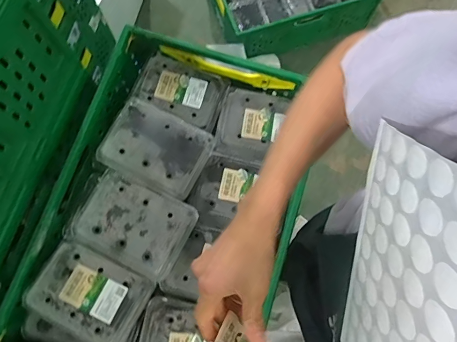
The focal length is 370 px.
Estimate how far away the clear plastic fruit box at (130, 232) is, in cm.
59.9
